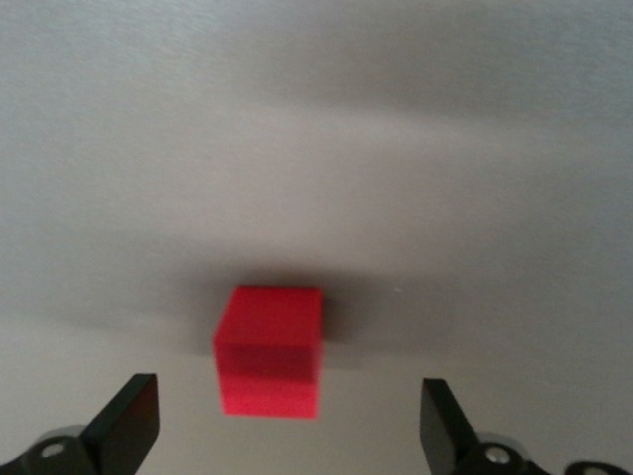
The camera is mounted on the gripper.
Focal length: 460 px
Measured from the camera, pixel (209, 199) is 6.5 inches away.
The straight-line distance between pixel (545, 210) and pixel (237, 279) is 4.5 inches.
Measured point to point, pixel (486, 61) and pixel (136, 75) are 4.3 inches apart.
Depth-wise, of pixel (486, 61) and pixel (91, 326), the nearer is pixel (486, 61).
Along the optical axis, pixel (237, 279) is offset behind pixel (545, 210) by 1.0 inches.
The image puts pixel (136, 75) at a depth of 5.8 inches.
Looking through the camera, pixel (419, 4) is about 5.2 inches away.
As the crow flies, pixel (91, 326) to pixel (209, 199) is 3.2 inches.
